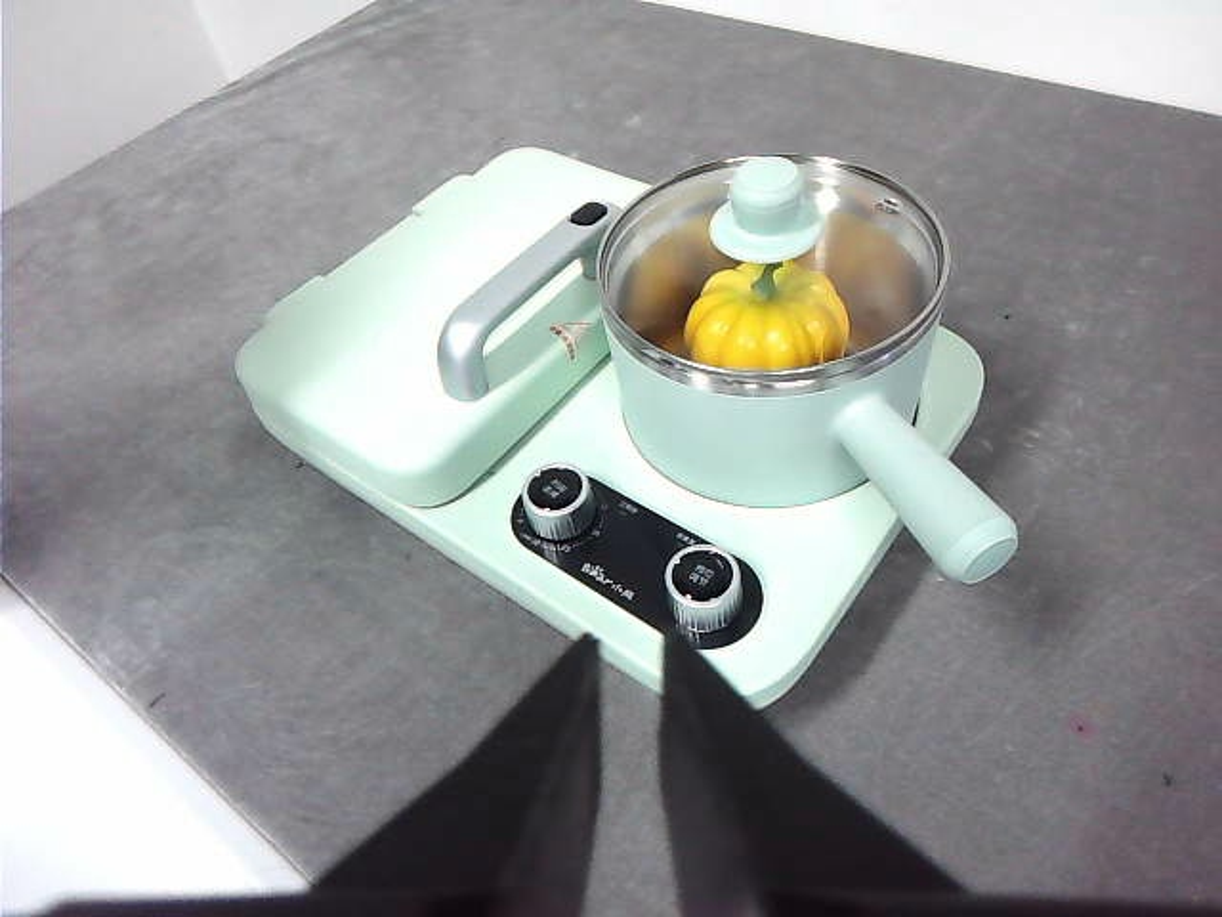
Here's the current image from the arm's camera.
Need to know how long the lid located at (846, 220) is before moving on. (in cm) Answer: About 15 cm
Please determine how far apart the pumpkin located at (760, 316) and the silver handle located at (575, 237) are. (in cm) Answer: About 11 cm
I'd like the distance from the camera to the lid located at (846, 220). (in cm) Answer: About 42 cm
